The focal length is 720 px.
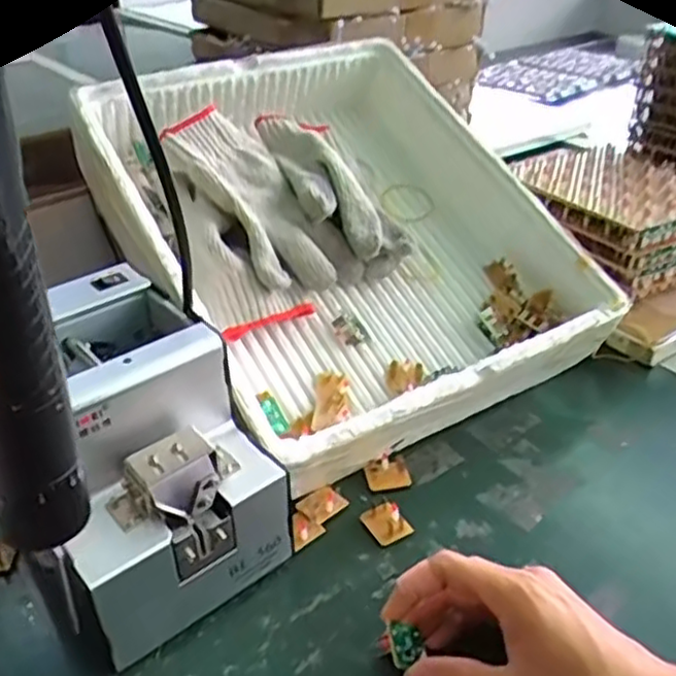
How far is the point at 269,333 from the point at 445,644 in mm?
264

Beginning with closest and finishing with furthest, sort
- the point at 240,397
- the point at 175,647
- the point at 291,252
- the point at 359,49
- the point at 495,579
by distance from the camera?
the point at 495,579 → the point at 175,647 → the point at 240,397 → the point at 291,252 → the point at 359,49

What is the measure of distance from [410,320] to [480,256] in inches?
4.18

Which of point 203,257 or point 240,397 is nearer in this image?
point 240,397

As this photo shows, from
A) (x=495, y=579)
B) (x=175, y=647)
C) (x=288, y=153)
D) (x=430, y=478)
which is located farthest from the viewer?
(x=288, y=153)

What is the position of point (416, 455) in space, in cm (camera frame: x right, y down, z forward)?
(5.9, 8.8, 53.7)

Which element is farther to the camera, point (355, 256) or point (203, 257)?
point (355, 256)

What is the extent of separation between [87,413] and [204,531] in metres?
0.090

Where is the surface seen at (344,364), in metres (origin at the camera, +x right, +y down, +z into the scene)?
(0.005, 0.021, 0.562)

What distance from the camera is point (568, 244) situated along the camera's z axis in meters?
0.594

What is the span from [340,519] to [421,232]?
0.954 ft

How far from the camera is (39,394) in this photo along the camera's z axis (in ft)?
0.769

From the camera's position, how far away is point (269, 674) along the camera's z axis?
39.7 centimetres

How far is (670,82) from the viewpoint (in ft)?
2.418

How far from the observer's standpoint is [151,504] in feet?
1.251

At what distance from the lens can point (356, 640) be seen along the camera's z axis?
414mm

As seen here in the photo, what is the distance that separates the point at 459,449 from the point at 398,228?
20.2 cm

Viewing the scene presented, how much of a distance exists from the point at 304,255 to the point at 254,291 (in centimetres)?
5.3

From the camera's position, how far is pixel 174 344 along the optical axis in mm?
413

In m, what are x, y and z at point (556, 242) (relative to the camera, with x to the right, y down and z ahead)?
(0.184, -0.080, 0.605)

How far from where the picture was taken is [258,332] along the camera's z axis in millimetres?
562

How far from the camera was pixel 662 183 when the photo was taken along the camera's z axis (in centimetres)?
66.6

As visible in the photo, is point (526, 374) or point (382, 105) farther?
point (382, 105)
